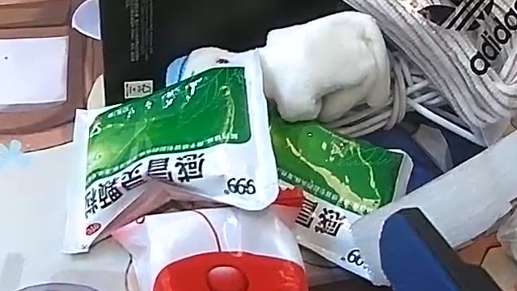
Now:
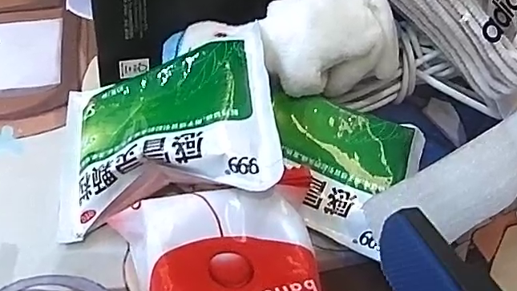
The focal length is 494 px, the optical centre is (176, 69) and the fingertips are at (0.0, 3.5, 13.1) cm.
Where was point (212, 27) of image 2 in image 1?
[214, 53]
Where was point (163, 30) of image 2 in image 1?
[167, 54]
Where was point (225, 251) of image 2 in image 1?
[222, 264]
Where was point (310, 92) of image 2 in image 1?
[305, 118]
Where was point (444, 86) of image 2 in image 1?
[432, 114]
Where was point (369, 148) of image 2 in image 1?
[358, 172]
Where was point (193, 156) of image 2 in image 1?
[194, 176]
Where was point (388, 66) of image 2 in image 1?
[379, 95]
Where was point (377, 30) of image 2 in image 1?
[369, 61]
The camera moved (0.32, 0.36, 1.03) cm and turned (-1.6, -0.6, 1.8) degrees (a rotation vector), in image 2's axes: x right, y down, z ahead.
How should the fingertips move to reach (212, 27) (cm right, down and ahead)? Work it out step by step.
Match in image 1: (214, 53)
Lens distortion: small
Corrected for the turn = (214, 53) rotated by (1.6, 0.6, -1.8) degrees = (219, 38)
Shift in y = 38 - 27 = 11 px
Pixels from centre = 38 - 69 = -31 px
Depth = (focal length · move down - pixels from centre · move ahead) / shift = (494 · 0.36 - (-31) · 1.03) / 11 = (177.84 - (-31.93)) / 11 = 209.77 / 11 = 19.1 cm
Right of the camera = (x - centre x) · depth / focal length = (212 - 176) · 19.1 / 494 = 1.4 cm
Down from the camera = (y - centre y) · depth / focal length = (27 - 69) · 19.1 / 494 = -1.6 cm
Offset = (right, down, depth) - fingertips = (1.4, -1.6, 19.1) - (0.0, 3.5, 13.1) = (1.4, -5.1, 6.0) cm
Between the fingers? no
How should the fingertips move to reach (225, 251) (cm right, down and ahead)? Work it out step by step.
Match in image 1: (222, 264)
Lens distortion: too large to triangulate
Depth ≈ 12.2 cm
Right of the camera ≈ 1.3 cm
Down from the camera ≈ 4.8 cm
Offset = (right, down, depth) - fingertips = (1.3, 4.8, 12.2) - (0.0, 3.5, 13.1) = (1.3, 1.3, -0.9) cm
Between the fingers? yes
